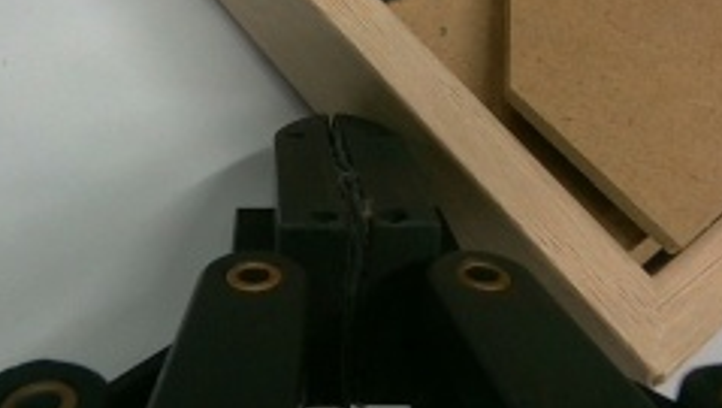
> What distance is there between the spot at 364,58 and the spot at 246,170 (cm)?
That's roughly 3.3 centimetres.
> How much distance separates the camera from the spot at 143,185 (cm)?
Approximately 11.2 centimetres.
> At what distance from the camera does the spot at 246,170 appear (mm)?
Approximately 117 millimetres.
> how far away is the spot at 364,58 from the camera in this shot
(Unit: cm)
Depth: 9.8 centimetres.
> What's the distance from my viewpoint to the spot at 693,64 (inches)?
4.2 inches from the camera.
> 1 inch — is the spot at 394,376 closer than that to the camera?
no
